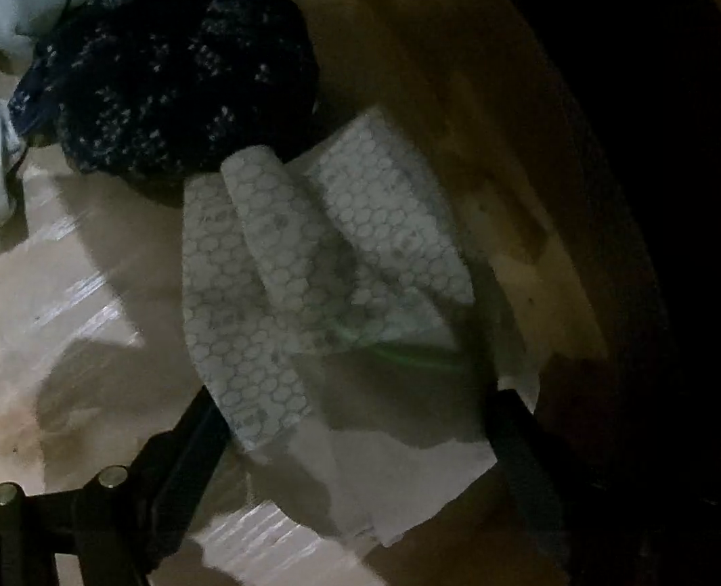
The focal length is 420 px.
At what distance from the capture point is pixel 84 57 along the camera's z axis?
80mm

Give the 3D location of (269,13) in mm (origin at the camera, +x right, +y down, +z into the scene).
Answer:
(-27, -82, 101)

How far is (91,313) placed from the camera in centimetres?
10.6

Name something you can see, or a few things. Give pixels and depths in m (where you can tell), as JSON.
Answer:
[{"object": "drawer", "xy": [433, 35]}, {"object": "honeycomb-print underwear", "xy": [298, 272], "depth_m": 0.087}]

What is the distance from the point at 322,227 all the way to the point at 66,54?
0.294ft

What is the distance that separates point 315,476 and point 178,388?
0.05 meters

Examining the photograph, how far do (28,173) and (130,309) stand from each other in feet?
0.19

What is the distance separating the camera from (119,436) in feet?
0.35

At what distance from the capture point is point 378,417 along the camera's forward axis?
96 mm

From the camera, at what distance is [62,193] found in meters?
0.10

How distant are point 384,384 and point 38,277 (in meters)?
0.11

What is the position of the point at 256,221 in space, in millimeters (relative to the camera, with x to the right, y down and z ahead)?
(-23, -16, 89)

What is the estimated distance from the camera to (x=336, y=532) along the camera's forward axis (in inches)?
4.14

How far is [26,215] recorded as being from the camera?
3.84 inches

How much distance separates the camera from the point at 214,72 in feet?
0.31

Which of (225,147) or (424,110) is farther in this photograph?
(424,110)

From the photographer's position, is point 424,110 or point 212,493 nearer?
point 212,493

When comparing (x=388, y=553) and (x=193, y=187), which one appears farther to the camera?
(x=388, y=553)
